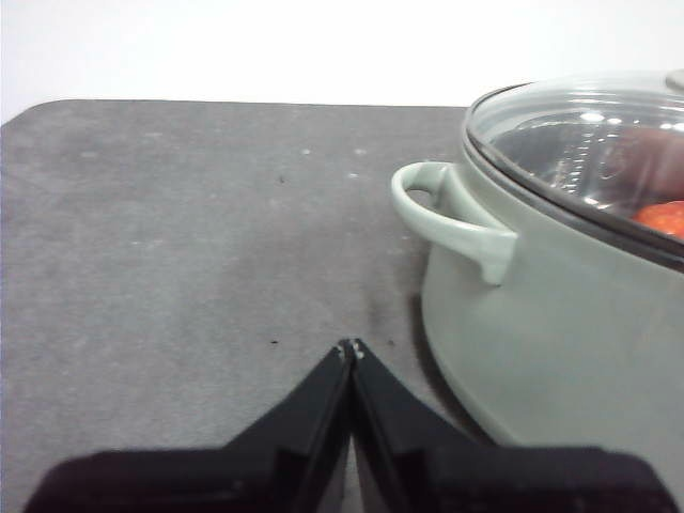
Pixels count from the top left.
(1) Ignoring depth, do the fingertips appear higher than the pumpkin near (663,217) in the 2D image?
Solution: no
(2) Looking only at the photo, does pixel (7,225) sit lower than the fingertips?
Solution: no
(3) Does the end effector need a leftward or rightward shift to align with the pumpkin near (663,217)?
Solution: right
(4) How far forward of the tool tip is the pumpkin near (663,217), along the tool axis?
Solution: 0.120 m
